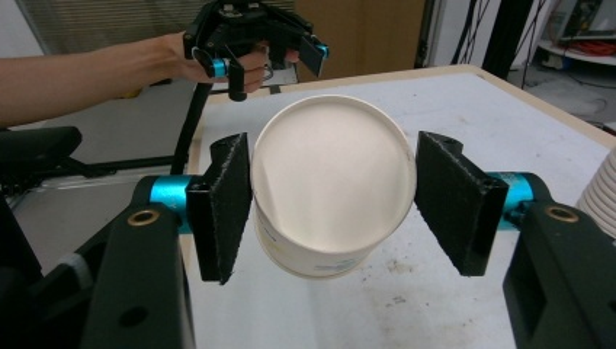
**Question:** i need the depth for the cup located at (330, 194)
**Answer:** 10.7 centimeters

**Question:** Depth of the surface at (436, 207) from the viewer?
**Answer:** 9.6 centimeters

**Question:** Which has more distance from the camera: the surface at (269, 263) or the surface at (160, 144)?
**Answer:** The surface at (160, 144)

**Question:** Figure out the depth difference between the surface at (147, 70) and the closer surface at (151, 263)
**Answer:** 32.9 centimeters

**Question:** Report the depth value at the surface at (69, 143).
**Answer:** 40.7 centimeters

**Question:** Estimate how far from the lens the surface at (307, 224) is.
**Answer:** 10.4 centimeters

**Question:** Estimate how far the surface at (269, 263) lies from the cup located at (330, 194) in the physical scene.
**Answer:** 18.7 centimeters

